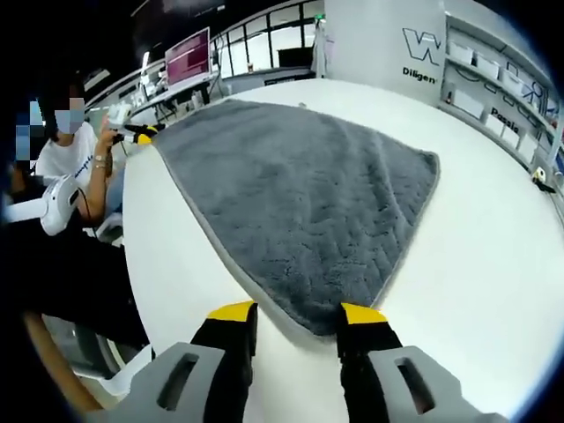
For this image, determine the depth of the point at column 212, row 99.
209.2 cm
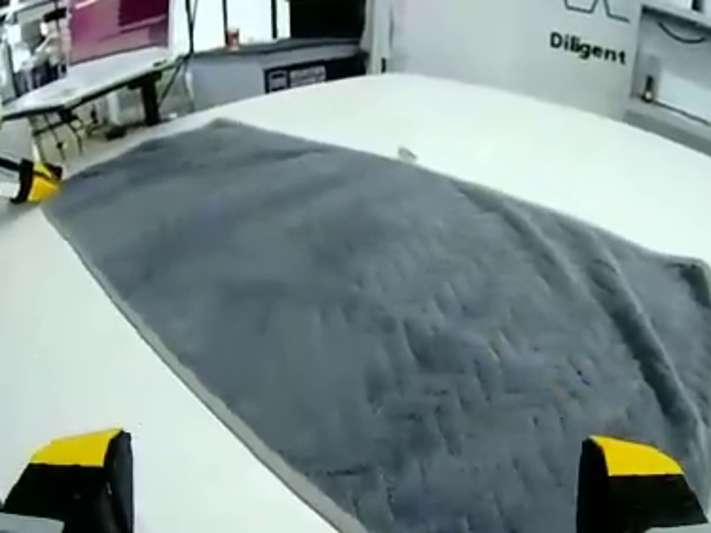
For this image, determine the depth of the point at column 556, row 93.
222.2 cm
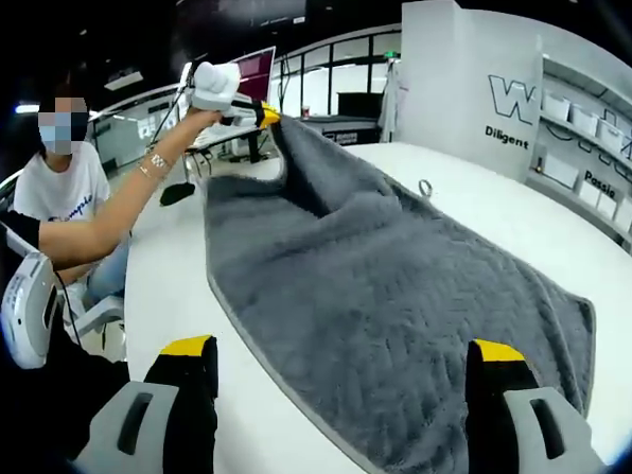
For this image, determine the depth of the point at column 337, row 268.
24.7 cm
